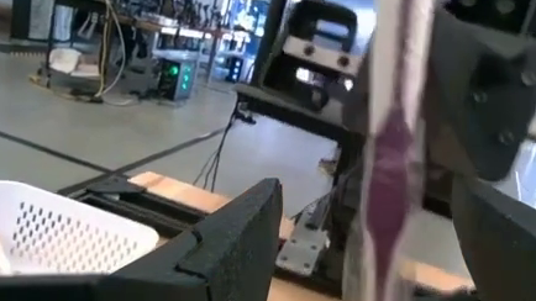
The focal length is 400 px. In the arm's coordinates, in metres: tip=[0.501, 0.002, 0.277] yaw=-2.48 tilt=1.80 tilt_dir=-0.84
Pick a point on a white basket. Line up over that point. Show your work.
White basket: pixel (61, 236)
Spot straight below the gripper: (363, 190)
Error right in the picture: about -0.245 m
Error up in the picture: about 0.289 m, ignoring height (the point only appears below the landing spot because of the viewpoint)
Picture right, in the arm's axes = (cos(yaw), sin(yaw)) = (cos(-2.48), sin(-2.48)) = (-0.789, -0.614)
Picture up, in the arm's axes = (-sin(yaw), cos(yaw)) = (0.614, -0.789)
Move = error right * picture right + error up * picture up = -0.245 * (-0.789, -0.614) + 0.289 * (0.614, -0.789) = (0.371, -0.078) m
Target = tip + move = (0.501, 0.002) + (0.371, -0.078) = (0.872, -0.076) m
Distance to move = sqrt(0.371^2 + (-0.078)^2) = 0.379 m
Lined up before moving (within 0.02 m)? 0.379 >= 0.02, so no
